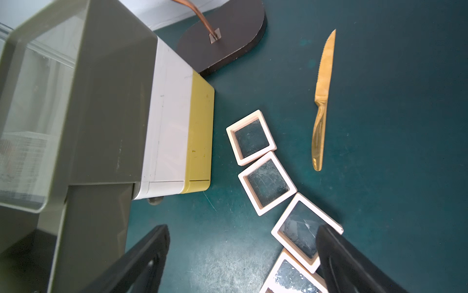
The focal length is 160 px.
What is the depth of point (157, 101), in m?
0.207
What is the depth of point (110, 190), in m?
0.158
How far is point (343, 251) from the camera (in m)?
0.073
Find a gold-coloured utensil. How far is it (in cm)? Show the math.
Pixel: (324, 77)
Endpoints: (314, 168), (328, 37)
Size in the image = √((328 − 314)² + (168 − 37)²) = 132 px
Physical size ≈ 21.3 cm
Distance from the camera = focal length × physical size ÷ size in the image = 160 × 21.3 ÷ 132 = 25.8 cm
